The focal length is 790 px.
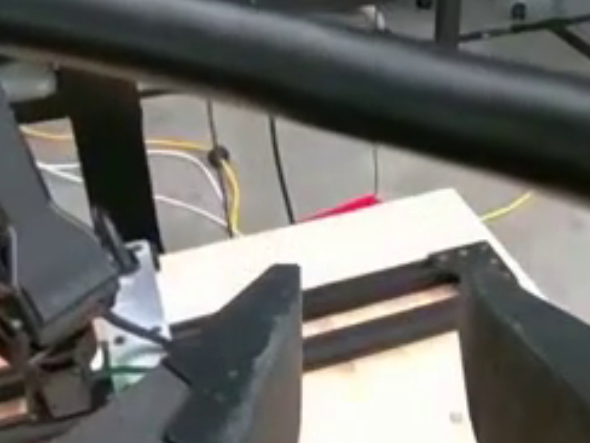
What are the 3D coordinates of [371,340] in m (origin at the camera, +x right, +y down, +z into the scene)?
(0.063, 0.097, 0.653)

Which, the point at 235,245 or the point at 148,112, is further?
the point at 148,112

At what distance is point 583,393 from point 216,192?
2.11 metres

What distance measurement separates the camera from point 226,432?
2.50 inches

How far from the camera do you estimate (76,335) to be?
564 millimetres

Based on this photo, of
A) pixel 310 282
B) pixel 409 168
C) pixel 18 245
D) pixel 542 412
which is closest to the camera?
pixel 542 412

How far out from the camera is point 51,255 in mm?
519

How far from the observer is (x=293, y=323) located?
0.09 metres

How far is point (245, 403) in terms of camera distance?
68 millimetres

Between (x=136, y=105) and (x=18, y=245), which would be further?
(x=136, y=105)

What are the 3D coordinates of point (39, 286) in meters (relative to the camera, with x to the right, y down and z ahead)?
(-0.165, 0.041, 0.512)

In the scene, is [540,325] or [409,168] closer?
[540,325]

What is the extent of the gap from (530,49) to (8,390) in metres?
2.58

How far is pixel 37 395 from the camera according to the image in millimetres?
588

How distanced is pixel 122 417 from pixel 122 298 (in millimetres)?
630

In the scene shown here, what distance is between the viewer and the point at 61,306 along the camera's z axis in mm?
523

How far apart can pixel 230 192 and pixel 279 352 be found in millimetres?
2069

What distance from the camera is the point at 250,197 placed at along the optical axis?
2.16m

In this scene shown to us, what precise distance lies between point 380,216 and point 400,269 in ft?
0.32

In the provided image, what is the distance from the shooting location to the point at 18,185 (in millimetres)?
503

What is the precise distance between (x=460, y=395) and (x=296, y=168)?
1686mm

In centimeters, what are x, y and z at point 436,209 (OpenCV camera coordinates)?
(14.4, -1.3, 79.6)

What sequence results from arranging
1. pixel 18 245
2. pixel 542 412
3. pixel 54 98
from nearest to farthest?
pixel 542 412, pixel 18 245, pixel 54 98
